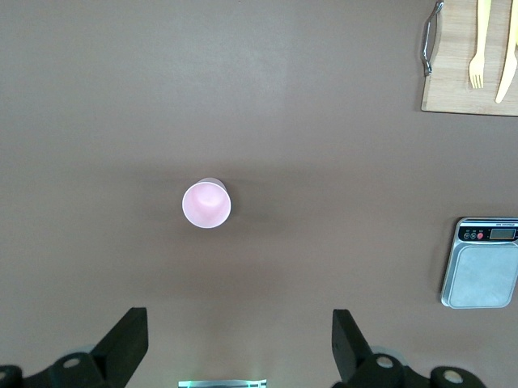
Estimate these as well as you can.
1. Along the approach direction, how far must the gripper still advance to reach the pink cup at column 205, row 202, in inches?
around 15.9 in
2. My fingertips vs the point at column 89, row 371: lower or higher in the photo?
higher
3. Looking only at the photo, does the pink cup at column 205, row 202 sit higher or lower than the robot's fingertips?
higher
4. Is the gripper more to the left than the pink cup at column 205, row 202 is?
no
